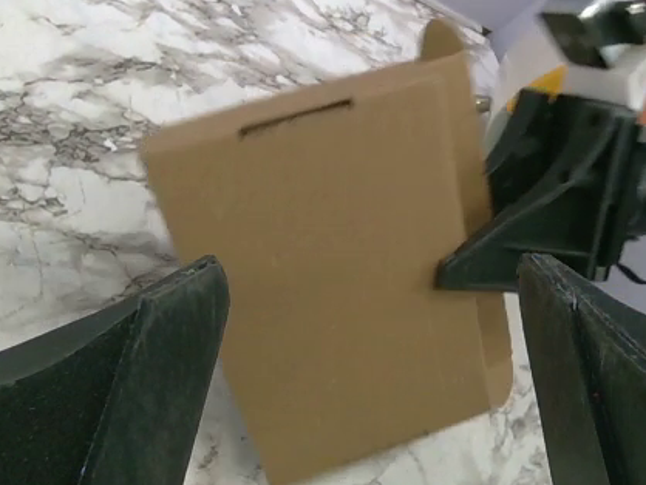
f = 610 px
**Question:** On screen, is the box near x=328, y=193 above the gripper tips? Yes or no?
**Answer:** Yes

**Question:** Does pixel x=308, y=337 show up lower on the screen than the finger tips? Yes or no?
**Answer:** Yes

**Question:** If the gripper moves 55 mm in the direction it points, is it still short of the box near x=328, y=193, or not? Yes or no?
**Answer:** Yes

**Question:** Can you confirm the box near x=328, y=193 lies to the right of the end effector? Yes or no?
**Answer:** No

